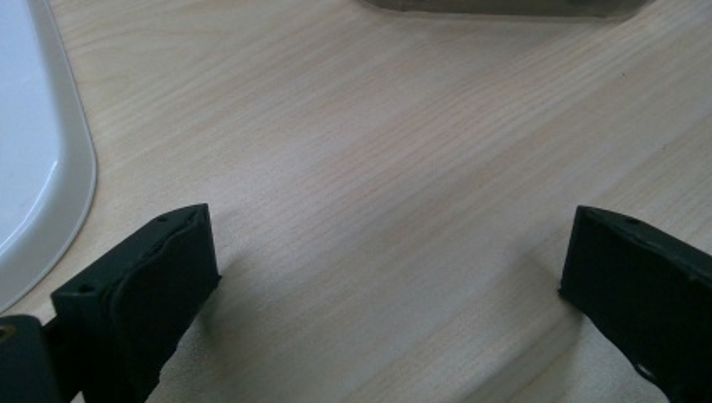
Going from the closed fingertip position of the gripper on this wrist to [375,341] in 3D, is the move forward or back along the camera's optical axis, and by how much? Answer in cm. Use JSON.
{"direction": "back", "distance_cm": 1.9}

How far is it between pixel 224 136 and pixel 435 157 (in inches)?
2.79

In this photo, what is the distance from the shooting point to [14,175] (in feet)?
0.355

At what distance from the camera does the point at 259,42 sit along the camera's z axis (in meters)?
0.141

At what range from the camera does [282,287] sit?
101mm

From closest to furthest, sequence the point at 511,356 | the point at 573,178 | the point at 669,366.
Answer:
the point at 669,366 → the point at 511,356 → the point at 573,178

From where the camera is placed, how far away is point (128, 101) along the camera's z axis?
129 mm

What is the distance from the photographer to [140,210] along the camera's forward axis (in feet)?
0.366

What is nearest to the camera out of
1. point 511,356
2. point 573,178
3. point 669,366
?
point 669,366

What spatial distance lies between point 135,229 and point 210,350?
44 millimetres

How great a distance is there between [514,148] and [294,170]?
7.2cm

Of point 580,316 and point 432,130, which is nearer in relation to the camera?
point 580,316

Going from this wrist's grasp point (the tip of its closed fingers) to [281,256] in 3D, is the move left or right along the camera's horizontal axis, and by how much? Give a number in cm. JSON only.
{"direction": "left", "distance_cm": 3.1}

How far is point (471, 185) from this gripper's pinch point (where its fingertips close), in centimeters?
2.9

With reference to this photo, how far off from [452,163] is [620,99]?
0.067m

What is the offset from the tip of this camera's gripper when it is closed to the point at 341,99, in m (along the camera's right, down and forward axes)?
(-0.015, -0.043, 0.015)

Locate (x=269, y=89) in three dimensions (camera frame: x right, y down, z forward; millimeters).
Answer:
(-31, -40, 131)

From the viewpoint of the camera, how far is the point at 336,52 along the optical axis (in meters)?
0.138

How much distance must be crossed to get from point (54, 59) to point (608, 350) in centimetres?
20.0

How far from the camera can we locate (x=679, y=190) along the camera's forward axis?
0.367 ft

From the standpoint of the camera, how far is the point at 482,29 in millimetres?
143

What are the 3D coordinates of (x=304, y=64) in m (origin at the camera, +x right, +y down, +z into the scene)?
(-0.019, -0.051, 0.136)

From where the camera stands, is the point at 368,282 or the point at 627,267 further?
the point at 368,282

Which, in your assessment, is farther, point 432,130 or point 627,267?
point 432,130

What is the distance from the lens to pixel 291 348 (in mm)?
94

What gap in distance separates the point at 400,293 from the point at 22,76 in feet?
0.477

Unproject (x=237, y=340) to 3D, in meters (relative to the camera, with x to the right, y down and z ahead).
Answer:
(-0.031, 0.036, 0.095)
